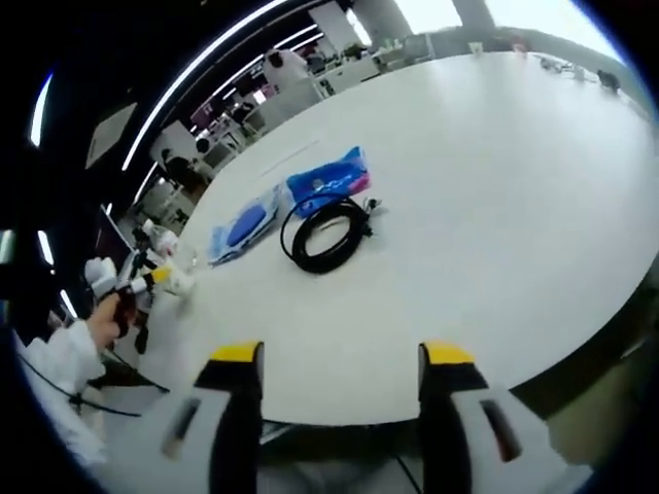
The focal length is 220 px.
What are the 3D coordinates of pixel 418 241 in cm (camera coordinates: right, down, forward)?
(8.0, -0.9, 20.7)

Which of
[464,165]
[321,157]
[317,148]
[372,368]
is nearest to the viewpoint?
[372,368]

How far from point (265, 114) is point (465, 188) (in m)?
1.48

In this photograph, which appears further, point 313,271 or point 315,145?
point 315,145

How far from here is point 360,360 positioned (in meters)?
0.17

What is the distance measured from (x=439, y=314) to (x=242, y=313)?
25.0 centimetres

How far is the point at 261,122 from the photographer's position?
2251 mm

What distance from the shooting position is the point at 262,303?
26.6 cm

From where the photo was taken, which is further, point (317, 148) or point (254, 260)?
point (317, 148)

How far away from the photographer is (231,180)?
764 mm

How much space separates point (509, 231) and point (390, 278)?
12.9 cm

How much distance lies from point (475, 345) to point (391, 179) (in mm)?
231

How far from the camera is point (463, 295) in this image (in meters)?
0.15

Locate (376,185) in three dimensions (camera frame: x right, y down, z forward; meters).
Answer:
(0.052, -0.090, 0.289)

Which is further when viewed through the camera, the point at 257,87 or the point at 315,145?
the point at 257,87

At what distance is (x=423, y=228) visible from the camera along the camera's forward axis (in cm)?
21.2

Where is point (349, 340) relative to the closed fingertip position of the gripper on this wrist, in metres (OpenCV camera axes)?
(-0.002, 0.026, 0.055)

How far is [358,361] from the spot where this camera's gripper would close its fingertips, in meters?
0.06

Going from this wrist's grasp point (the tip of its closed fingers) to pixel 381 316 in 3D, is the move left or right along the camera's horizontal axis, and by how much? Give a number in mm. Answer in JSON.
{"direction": "right", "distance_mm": 26}

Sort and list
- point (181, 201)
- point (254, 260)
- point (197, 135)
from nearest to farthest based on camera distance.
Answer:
1. point (254, 260)
2. point (181, 201)
3. point (197, 135)

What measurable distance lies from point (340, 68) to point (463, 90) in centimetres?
282.4

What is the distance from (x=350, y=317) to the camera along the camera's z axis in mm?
197

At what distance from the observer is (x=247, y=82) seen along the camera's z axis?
7.602 ft

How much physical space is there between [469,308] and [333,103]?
0.90 m

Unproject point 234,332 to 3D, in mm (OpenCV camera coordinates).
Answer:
(-147, 116, 260)

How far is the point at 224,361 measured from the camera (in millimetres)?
81

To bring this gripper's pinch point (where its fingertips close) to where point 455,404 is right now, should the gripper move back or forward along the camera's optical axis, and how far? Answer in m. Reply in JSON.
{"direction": "back", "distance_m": 0.075}
